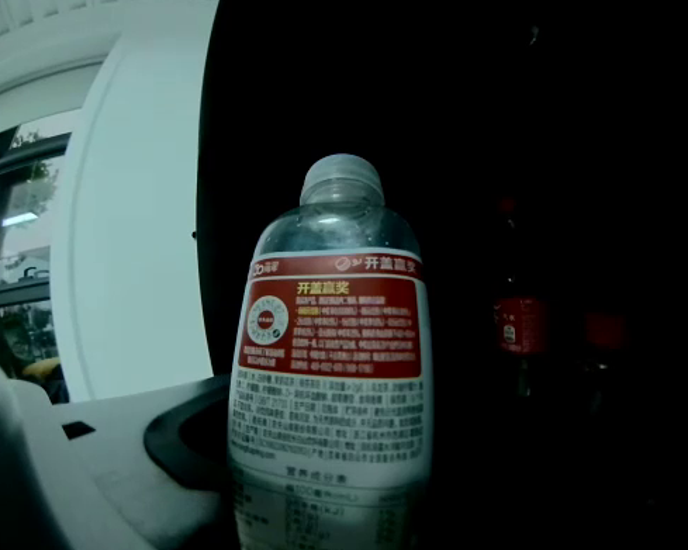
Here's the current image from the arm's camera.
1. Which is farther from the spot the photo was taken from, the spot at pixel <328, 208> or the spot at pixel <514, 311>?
the spot at pixel <514, 311>
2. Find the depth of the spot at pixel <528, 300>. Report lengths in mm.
126mm
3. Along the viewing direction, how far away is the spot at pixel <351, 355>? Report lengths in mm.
65mm
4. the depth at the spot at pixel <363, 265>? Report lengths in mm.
75mm
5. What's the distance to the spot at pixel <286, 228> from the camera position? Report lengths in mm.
89mm
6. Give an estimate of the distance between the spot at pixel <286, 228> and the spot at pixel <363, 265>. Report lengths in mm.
39mm
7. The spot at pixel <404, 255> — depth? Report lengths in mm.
77mm
